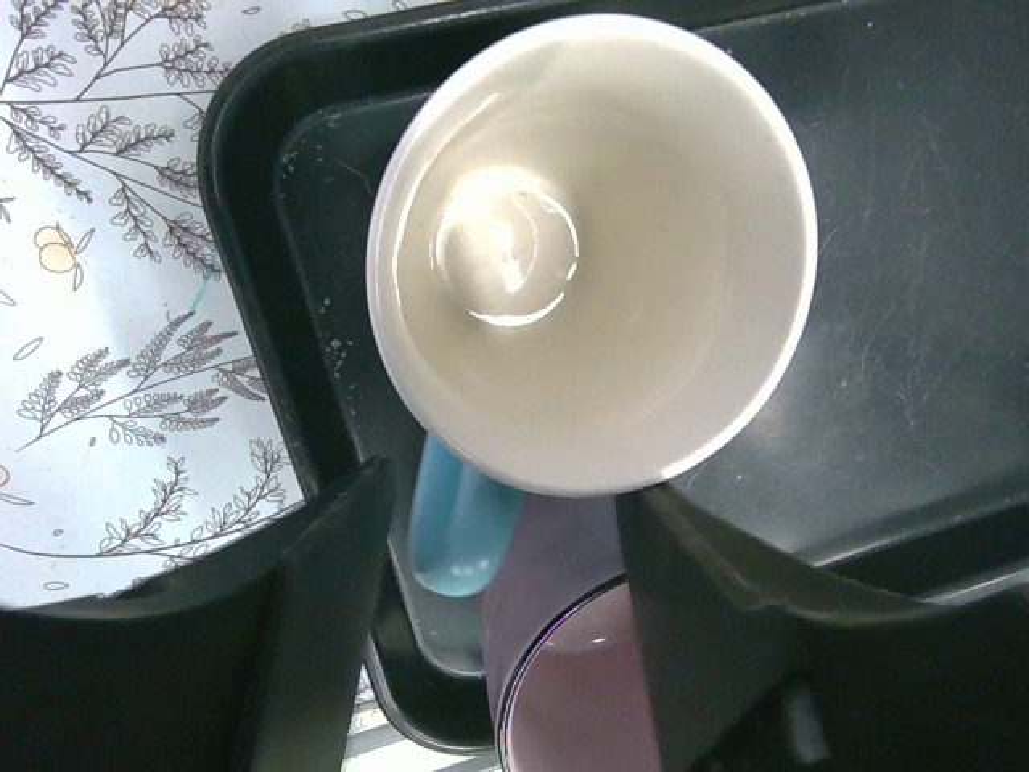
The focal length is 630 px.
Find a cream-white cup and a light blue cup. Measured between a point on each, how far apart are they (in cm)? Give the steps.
Cream-white cup: at (590, 240), depth ~ 16.6 cm
Light blue cup: at (462, 510), depth ~ 14.8 cm
Gap in the image plane ~ 7.6 cm
Depth gap = 16.6 - 14.8 = 1.8 cm
Straight-line distance = sqrt(gap in the image plane**2 + depth gap**2) = sqrt(7.6**2 + 1.8**2) = 7.8 cm
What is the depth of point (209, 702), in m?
0.061
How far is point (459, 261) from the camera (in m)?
0.171
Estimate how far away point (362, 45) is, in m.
0.165
